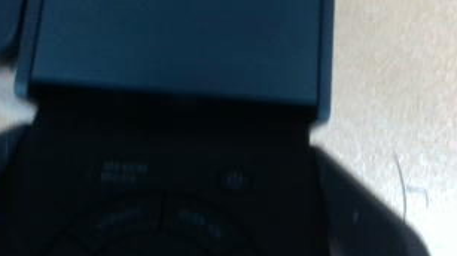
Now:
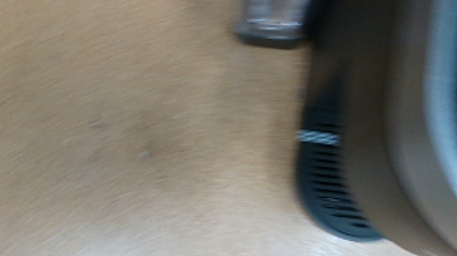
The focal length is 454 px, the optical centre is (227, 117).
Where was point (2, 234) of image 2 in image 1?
out of view
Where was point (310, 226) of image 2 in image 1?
out of view
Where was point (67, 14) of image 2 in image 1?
out of view
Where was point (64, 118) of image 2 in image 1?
out of view
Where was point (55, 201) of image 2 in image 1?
out of view
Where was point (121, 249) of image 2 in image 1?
out of view
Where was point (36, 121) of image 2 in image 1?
out of view
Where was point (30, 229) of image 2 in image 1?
out of view
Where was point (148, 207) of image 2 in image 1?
out of view
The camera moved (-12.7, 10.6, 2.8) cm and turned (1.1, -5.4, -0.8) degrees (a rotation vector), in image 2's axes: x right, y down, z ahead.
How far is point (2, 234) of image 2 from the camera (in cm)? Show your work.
In image 1: out of view, so can't triangulate
Depth by eye ≈ 41.6 cm
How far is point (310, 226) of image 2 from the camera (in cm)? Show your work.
In image 1: out of view, so can't triangulate
Depth by eye ≈ 41.4 cm
